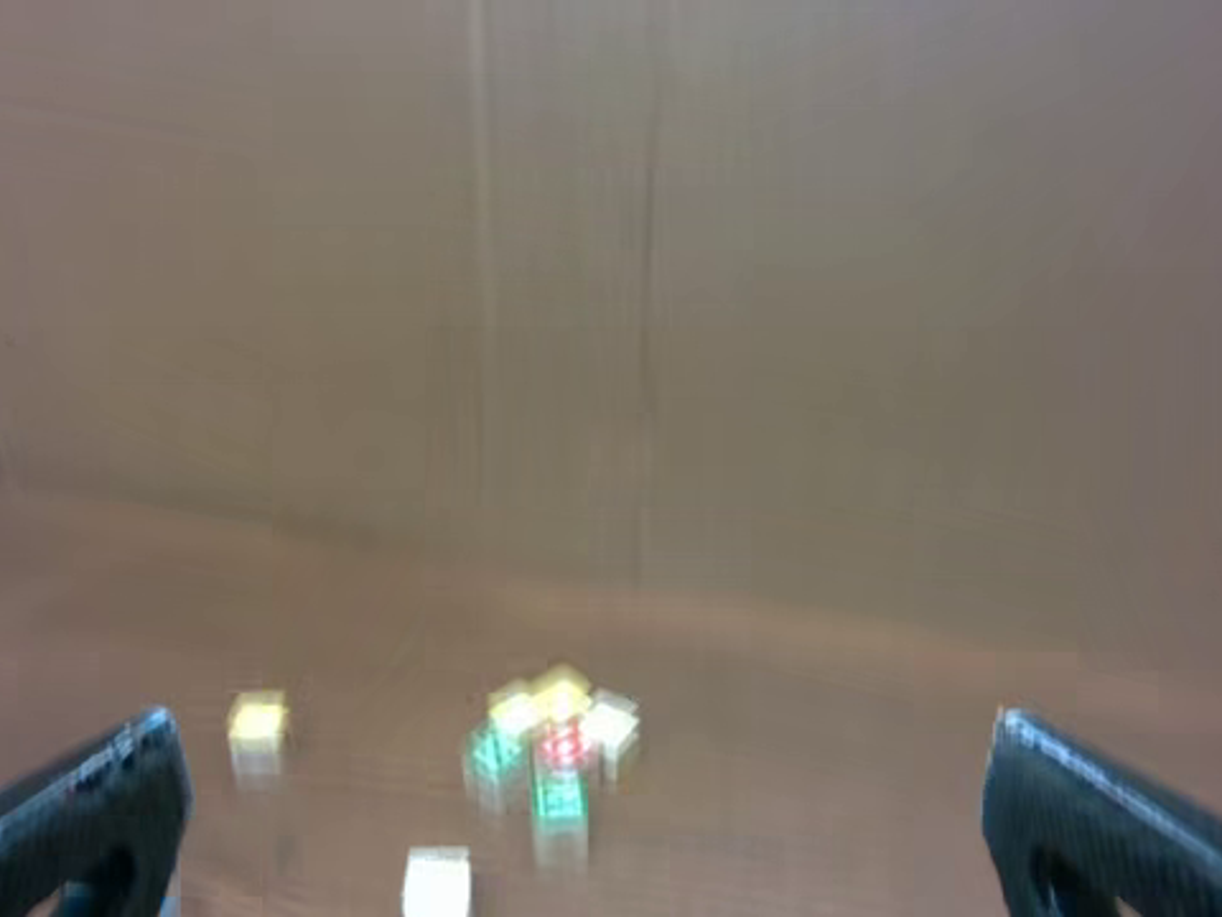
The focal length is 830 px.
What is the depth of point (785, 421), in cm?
65.5
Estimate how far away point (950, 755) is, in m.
0.543
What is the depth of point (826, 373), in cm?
63.2
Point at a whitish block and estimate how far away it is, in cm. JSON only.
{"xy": [439, 864], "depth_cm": 42.4}
